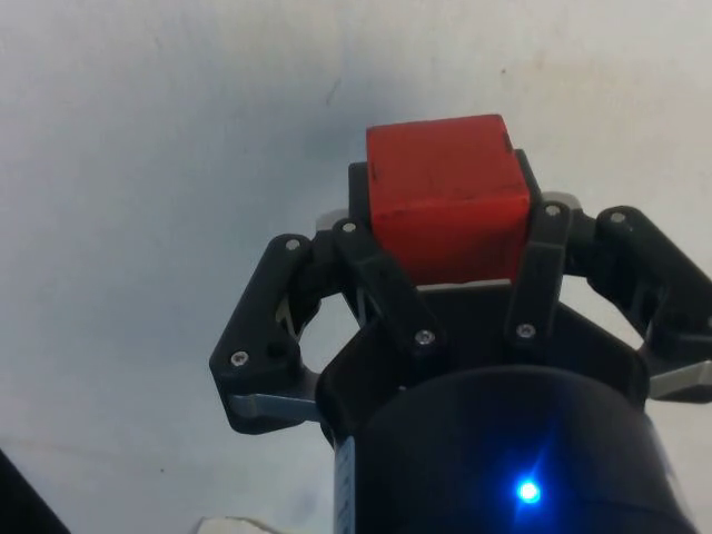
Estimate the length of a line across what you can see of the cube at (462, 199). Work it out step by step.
True size ≈ 4.2 cm
Edges: (369, 204), (531, 197)
Size in the image = sqrt((531 - 369)^2 + (204 - 197)^2) = 162 px
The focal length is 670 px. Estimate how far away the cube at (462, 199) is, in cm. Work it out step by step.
Distance from the camera = focal length * true size / size in the image = 670 * 4.2 / 162 = 17.4 cm
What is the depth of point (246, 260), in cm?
41.0
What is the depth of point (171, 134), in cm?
34.5
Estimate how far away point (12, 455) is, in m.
0.559
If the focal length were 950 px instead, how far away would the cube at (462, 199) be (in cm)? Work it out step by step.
Distance from the camera = focal length * true size / size in the image = 950 * 4.2 / 162 = 24.6 cm
